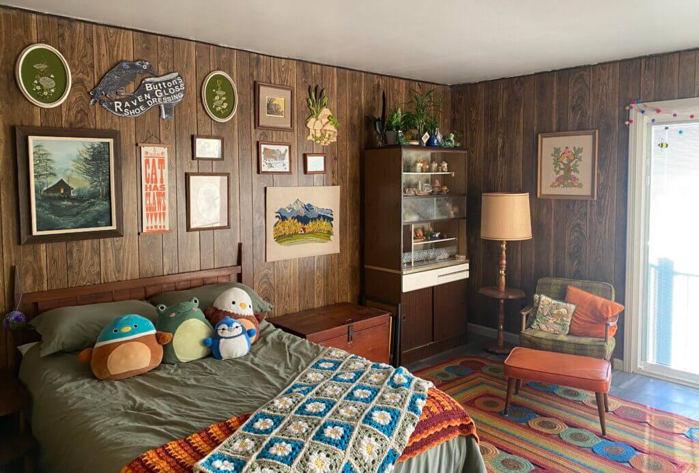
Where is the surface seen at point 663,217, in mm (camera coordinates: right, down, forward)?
(2588, -158, 4465)

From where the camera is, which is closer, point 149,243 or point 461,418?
point 461,418

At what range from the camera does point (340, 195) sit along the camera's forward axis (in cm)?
482

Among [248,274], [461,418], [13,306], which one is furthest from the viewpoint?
[248,274]

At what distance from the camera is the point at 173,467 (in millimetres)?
2008

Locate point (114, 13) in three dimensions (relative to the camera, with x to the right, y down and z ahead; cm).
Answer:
(-139, -131, 320)

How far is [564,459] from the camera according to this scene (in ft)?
10.7

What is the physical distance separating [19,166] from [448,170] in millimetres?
3748

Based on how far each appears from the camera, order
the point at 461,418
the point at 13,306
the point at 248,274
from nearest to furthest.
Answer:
the point at 461,418 < the point at 13,306 < the point at 248,274

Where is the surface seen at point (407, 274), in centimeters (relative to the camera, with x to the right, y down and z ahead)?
(51, 33, 472)

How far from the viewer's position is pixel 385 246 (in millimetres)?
4812

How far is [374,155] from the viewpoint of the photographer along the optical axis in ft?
15.9

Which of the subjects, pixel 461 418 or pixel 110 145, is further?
pixel 110 145

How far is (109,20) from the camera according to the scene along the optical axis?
3.32 metres

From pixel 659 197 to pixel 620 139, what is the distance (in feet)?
1.89

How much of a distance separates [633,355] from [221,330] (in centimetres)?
351

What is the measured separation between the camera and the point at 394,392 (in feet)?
8.50

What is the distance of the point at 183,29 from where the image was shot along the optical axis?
3.55m

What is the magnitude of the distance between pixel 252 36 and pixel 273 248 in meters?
1.61

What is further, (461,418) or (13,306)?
(13,306)

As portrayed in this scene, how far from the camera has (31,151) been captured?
3.14 m

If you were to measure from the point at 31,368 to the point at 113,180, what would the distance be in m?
1.21

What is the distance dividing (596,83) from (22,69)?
434 cm
